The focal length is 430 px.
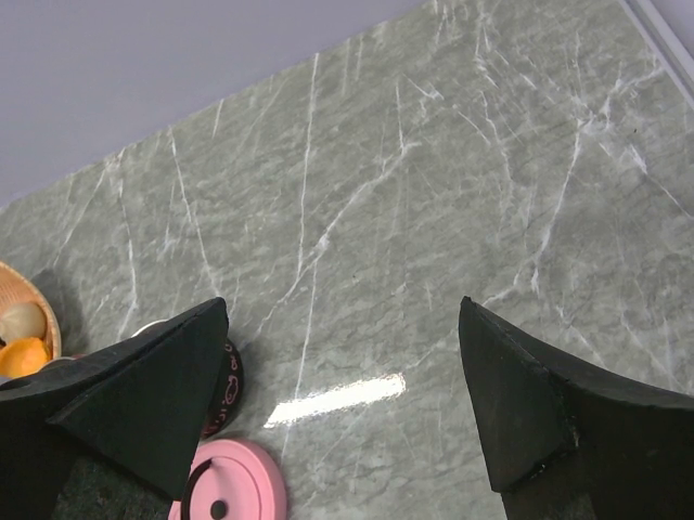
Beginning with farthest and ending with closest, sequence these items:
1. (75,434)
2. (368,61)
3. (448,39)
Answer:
1. (368,61)
2. (448,39)
3. (75,434)

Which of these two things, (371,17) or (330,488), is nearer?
(330,488)

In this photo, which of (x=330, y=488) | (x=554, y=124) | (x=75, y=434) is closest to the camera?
(x=75, y=434)

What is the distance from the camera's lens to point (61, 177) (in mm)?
677

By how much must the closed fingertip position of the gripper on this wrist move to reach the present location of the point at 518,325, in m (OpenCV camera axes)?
(0.148, 0.041, 0.220)

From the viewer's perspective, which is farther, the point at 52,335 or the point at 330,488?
the point at 52,335

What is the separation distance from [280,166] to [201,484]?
13.98 inches

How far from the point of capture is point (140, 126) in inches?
24.43

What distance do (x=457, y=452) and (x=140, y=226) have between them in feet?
1.582

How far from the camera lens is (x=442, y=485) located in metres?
0.350

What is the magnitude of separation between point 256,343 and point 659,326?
36.8 centimetres

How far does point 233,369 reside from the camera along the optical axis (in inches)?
16.90

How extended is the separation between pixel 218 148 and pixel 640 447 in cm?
58.6

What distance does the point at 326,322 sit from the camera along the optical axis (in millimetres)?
434

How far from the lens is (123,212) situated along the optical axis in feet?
1.959

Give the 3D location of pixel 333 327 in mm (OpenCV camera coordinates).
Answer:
(-22, 70, 429)

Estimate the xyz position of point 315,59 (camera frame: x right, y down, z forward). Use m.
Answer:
(-0.053, -0.263, 0.562)

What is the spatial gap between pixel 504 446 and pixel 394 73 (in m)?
0.486

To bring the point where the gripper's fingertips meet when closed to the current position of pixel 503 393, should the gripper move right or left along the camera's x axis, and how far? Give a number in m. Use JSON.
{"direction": "right", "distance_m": 0.041}

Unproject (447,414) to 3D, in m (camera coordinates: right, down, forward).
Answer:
(0.079, 0.135, 0.367)

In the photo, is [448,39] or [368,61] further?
[368,61]

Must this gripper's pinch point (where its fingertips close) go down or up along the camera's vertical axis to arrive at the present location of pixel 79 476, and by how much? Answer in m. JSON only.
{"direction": "down", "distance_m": 0.019}

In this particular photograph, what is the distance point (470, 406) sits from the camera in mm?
363

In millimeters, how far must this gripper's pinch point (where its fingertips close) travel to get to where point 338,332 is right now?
283

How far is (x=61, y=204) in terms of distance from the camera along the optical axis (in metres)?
0.654

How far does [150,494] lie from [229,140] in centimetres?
53.2

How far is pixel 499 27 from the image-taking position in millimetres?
476
